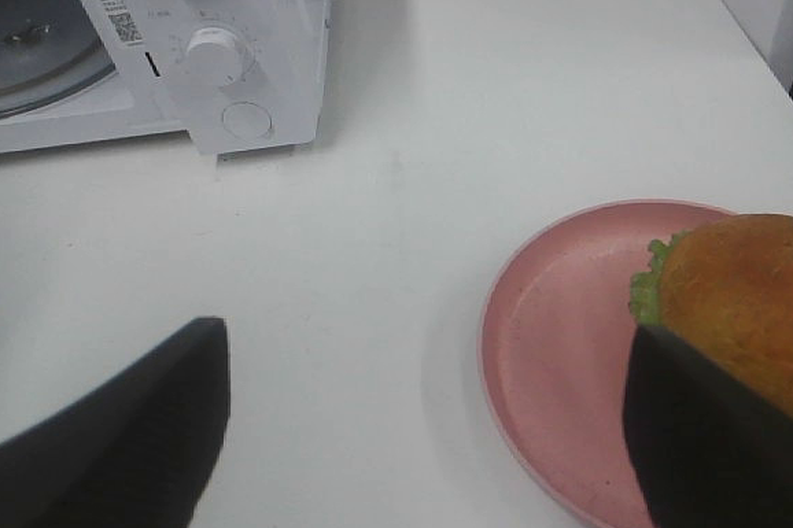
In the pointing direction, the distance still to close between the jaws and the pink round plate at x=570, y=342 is 22.9 centimetres.
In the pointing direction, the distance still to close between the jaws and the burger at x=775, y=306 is 13.4 centimetres.
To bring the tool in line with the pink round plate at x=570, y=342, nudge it right.
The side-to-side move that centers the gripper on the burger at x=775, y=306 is 13.7 centimetres to the right.
